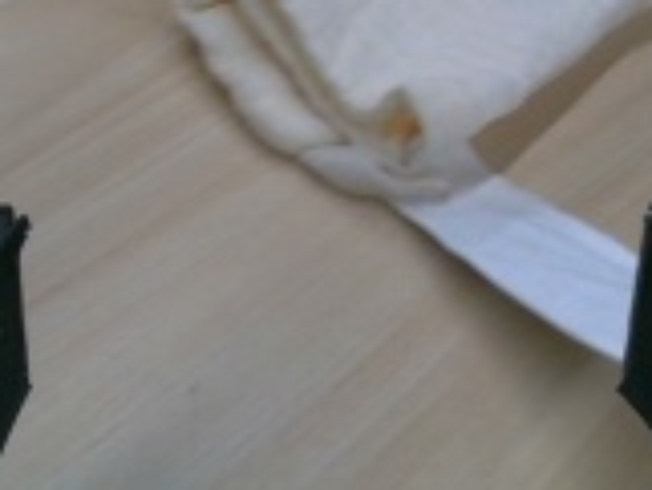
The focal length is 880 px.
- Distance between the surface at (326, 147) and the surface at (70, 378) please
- Around 7.7 centimeters
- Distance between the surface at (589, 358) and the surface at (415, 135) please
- Around 5.8 centimeters
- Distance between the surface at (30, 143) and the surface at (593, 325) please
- Around 12.0 centimeters
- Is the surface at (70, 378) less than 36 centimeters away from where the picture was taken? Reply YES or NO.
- YES
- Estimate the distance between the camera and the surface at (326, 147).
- Around 19.7 centimeters
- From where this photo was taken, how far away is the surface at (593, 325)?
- Around 18.1 centimeters
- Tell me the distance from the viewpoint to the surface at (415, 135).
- Around 19.0 centimeters
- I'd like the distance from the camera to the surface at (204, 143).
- Around 19.1 centimeters
